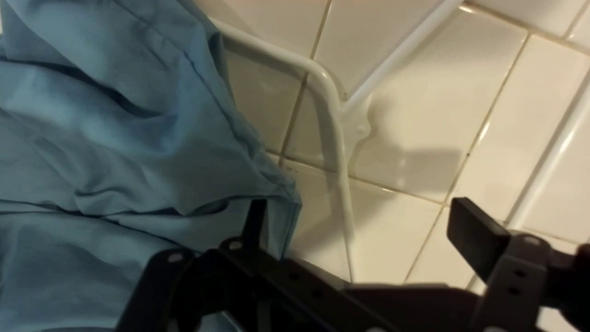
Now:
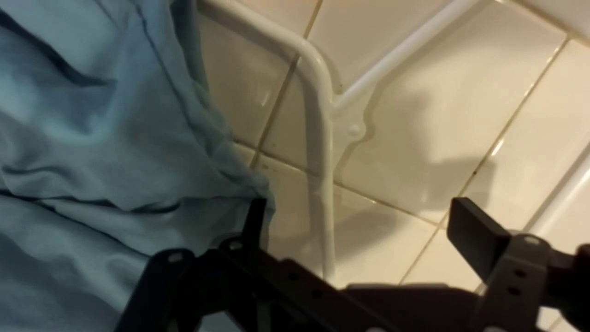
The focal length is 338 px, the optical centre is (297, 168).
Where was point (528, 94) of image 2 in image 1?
[503, 83]
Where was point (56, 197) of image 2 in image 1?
[118, 213]
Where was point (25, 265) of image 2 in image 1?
[102, 270]
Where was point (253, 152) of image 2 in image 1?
[277, 157]
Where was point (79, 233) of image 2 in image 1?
[142, 240]
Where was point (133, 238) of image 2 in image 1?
[188, 238]
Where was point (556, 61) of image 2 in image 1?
[523, 52]
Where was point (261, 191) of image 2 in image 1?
[288, 188]
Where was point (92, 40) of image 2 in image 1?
[149, 80]
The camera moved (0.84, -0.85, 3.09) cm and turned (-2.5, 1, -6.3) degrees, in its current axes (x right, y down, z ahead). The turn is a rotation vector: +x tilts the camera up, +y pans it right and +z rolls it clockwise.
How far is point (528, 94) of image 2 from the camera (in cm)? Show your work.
Same point in image 1: (503, 83)
Lens distortion: small
Corrected for the turn = (503, 83) rotated by (2.5, -1, 6.3) degrees = (506, 91)
Shift in x = 506 - 528 = -22 px
Pixels from centre = 506 - 297 = 209 px
Depth = (focal length * move right - pixels from centre * move ahead) / shift = (338 * 0.84 - 209 * 3.09) / (-22) = (283.92 - 645.81) / (-22) = -361.89 / (-22) = 16.4 cm
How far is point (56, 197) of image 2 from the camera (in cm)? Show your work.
Same point in image 1: (118, 213)
Lens distortion: small
Corrected for the turn = (118, 213) rotated by (2.5, -1, 6.3) degrees = (108, 178)
Shift in x = 108 - 56 = 52 px
Pixels from centre = 108 - 297 = -189 px
Depth = (focal length * move right - pixels from centre * move ahead) / shift = (338 * 0.84 - (-189) * 3.09) / 52 = (283.92 - (-584.01)) / 52 = 867.93 / 52 = 16.7 cm
